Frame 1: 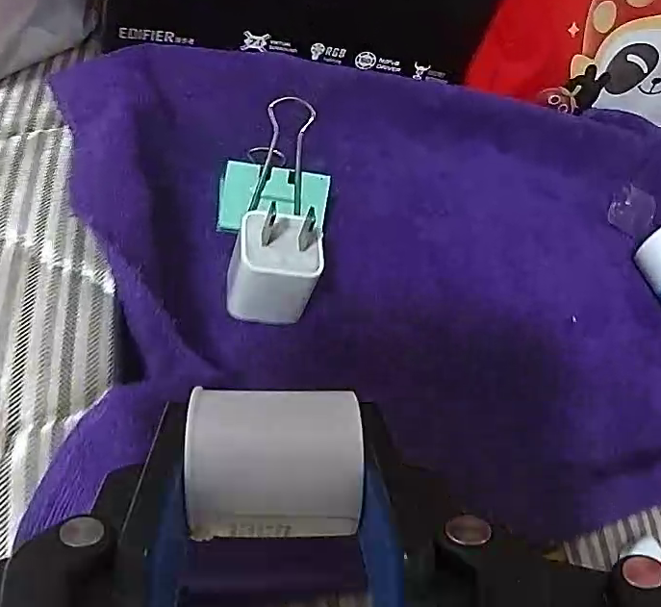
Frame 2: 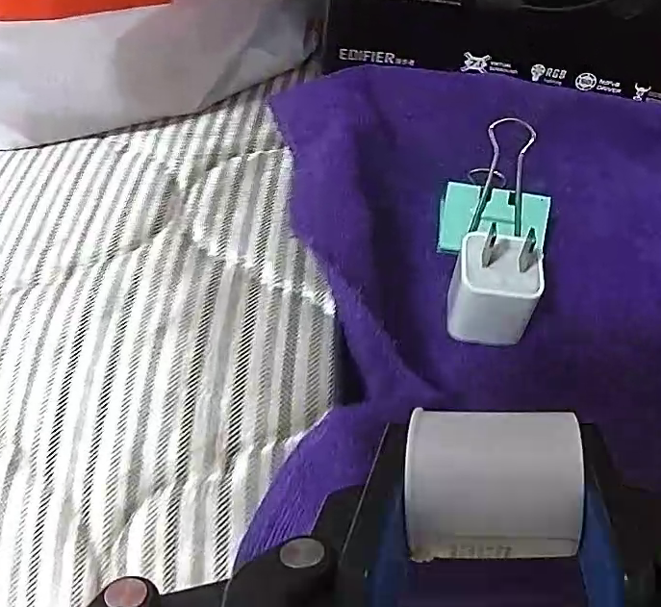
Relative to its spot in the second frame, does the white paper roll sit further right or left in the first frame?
left
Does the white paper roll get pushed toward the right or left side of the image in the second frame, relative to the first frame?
right
